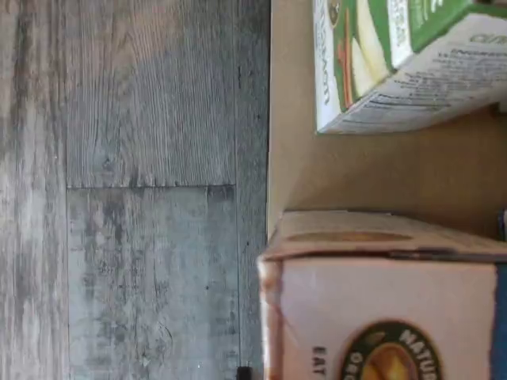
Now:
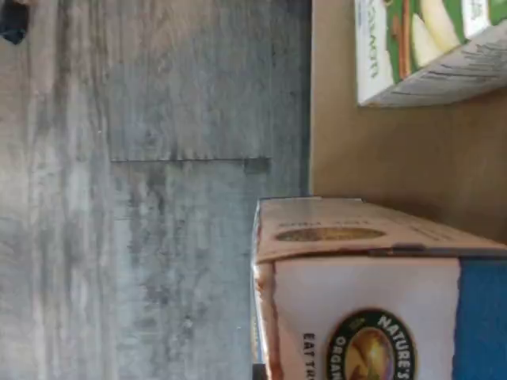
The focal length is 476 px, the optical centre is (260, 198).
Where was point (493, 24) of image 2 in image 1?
[415, 51]
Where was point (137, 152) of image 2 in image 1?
[94, 178]
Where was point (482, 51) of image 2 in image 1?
[415, 81]
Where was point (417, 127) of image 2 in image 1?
[381, 157]
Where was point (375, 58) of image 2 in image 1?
[326, 83]
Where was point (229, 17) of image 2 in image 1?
[193, 39]
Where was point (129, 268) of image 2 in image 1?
[83, 302]
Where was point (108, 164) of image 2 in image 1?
[64, 191]
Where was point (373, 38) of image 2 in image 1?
[325, 62]
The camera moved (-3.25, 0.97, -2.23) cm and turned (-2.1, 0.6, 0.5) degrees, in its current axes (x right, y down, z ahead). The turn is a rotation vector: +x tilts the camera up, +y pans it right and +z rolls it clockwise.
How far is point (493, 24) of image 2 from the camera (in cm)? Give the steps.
Match in image 1: (415, 51)
Lens distortion: small
With the camera's turn undone = (415, 51) rotated by (2.1, -0.6, -0.5) degrees = (410, 31)
Disparity in x = 410 - 493 = -83 px
Pixels from centre = 410 - 260 = 150 px
Depth = (focal length * move right - pixels from centre * move ahead) / disparity = (476 * (-3.25) - 150 * (-2.23)) / (-83) = (-1547 - (-334.5)) / (-83) = -1212.5 / (-83) = 14.6 cm
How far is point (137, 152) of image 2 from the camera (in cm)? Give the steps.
Match in image 1: (94, 178)
Lens distortion: small
With the camera's turn undone = (94, 178) rotated by (2.1, -0.6, -0.5) degrees = (88, 162)
Disparity in x = 88 - 137 = -49 px
Pixels from centre = 88 - 260 = -172 px
Depth = (focal length * move right - pixels from centre * move ahead) / disparity = (476 * (-3.25) - (-172) * (-2.23)) / (-49) = (-1547 - 383.56) / (-49) = -1930.56 / (-49) = 39.4 cm
